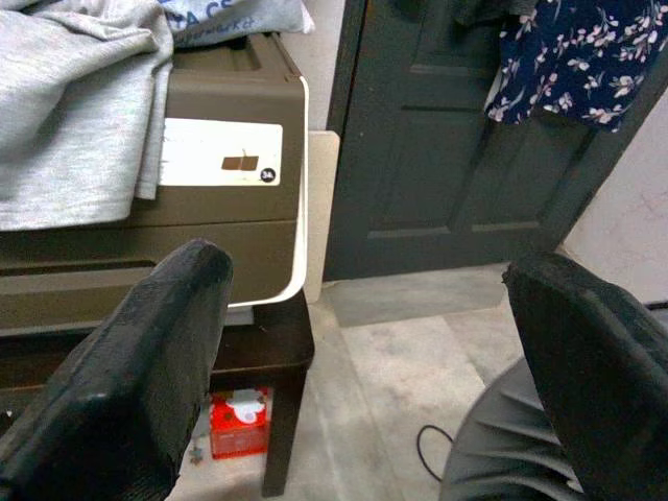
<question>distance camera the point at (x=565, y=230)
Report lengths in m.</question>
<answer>1.284</answer>
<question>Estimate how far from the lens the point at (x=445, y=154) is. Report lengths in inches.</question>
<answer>38.9</answer>
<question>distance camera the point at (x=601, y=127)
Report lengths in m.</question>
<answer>0.922</answer>
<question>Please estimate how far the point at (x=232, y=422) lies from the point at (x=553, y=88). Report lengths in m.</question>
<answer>0.928</answer>
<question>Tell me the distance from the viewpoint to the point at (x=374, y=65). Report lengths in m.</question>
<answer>0.813</answer>
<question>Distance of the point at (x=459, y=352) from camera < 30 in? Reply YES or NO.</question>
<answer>NO</answer>
